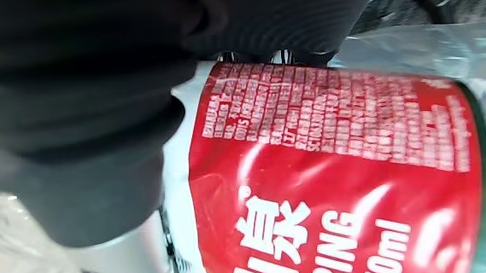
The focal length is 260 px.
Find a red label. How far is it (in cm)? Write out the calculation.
Position in the image: (336, 177)
Edge pixels: (191, 190), (480, 212)
Size in the image = sqrt((480 - 191)^2 + (212 - 190)^2) = 290 px
Physical size: about 7.1 cm
Depth = focal length * physical size / size in the image = 260 * 7.1 / 290 = 6.4 cm
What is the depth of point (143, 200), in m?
0.064
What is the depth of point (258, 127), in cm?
7.3
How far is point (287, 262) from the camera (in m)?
0.070
